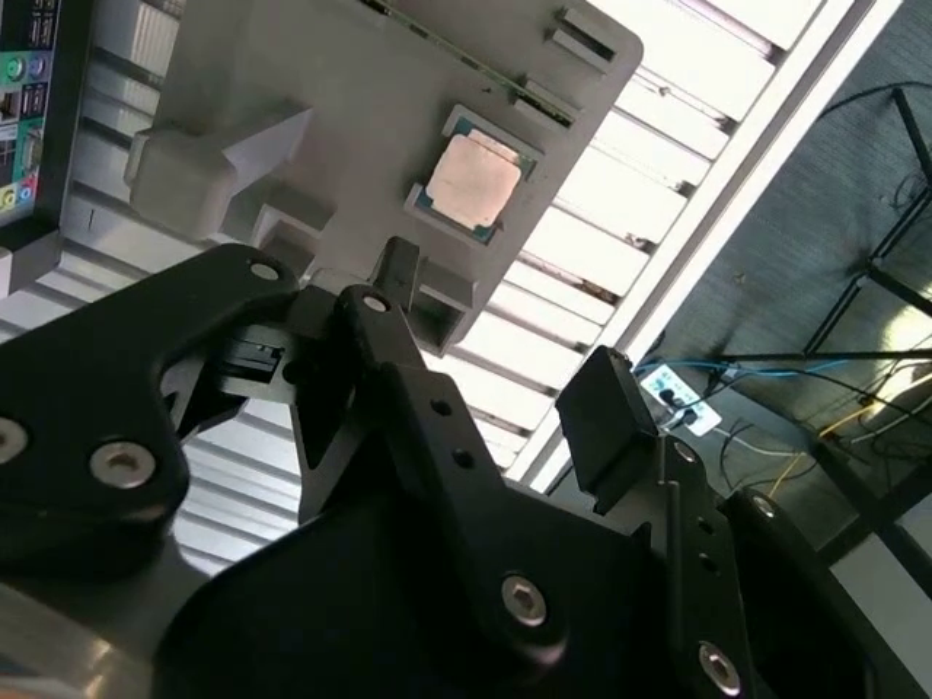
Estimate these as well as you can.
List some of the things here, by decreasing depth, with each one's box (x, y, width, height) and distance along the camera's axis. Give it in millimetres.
white power strip: [641, 364, 81, 73], 1340 mm
black metal frame: [715, 387, 217, 212], 1172 mm
black metal frame: [0, 245, 925, 454], 72 mm

